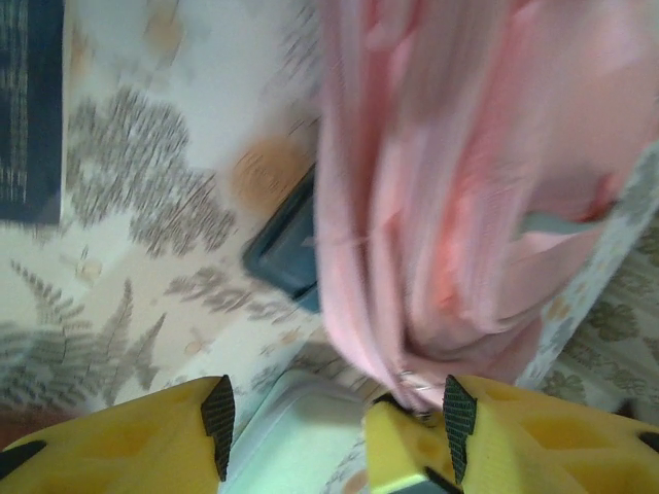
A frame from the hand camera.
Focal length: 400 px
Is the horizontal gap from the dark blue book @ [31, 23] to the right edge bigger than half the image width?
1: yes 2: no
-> 1
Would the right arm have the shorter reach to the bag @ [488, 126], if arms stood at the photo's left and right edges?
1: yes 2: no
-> 1
